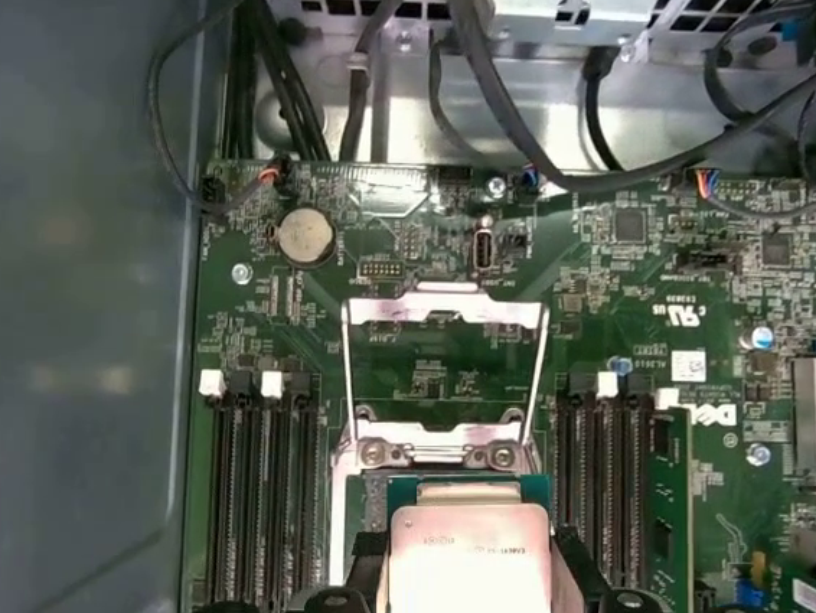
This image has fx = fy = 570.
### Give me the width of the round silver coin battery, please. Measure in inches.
1

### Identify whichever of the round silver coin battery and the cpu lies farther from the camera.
round silver coin battery

